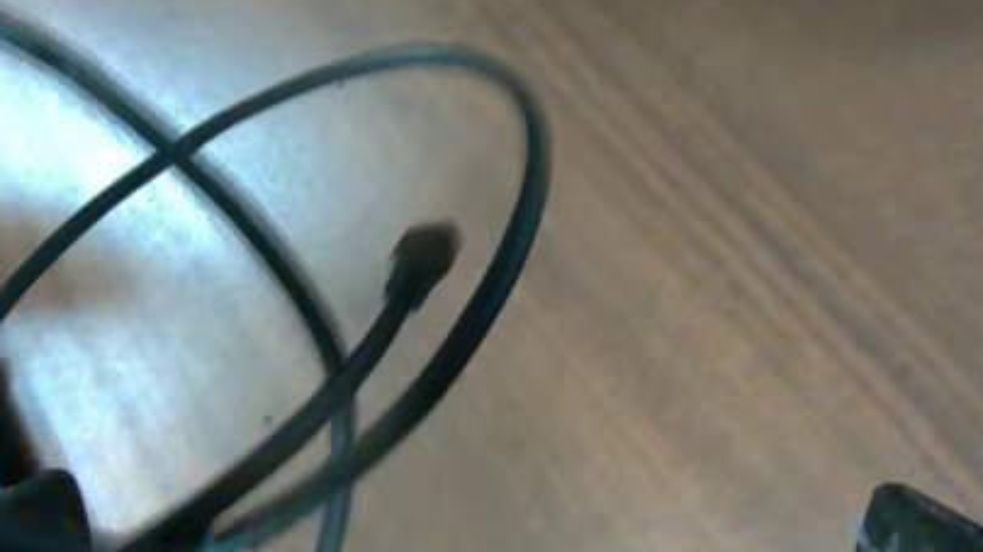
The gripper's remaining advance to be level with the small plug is 23.7 centimetres.
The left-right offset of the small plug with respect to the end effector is 2.3 centimetres left.
